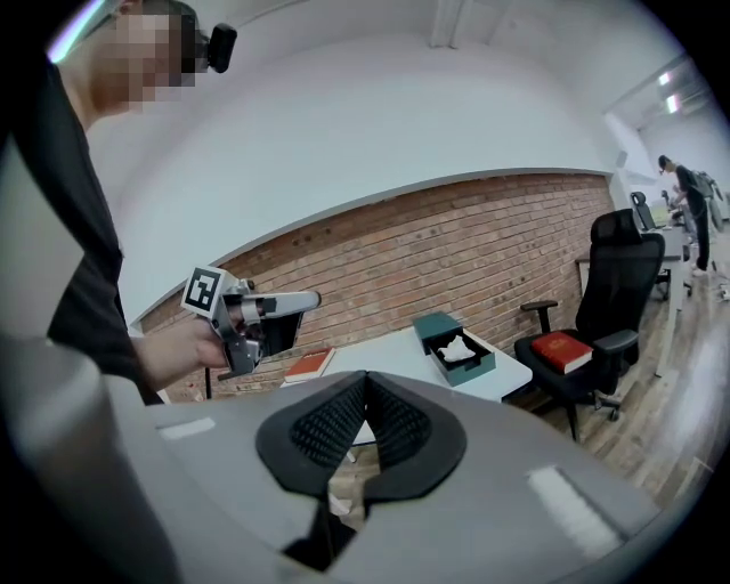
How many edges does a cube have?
12 edges
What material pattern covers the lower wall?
Brick
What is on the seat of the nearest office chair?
A red book
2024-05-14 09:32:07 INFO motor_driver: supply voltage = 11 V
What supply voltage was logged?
11 V
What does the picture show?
A wide-angle view past a gripper's black jaws shows a person holding another gripper device by a white table, with an office chair and another person in the background.
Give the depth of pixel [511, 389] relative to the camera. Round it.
around 28 centimetres
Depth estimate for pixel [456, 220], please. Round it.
around 86 centimetres
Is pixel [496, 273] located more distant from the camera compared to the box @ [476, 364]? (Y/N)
Y
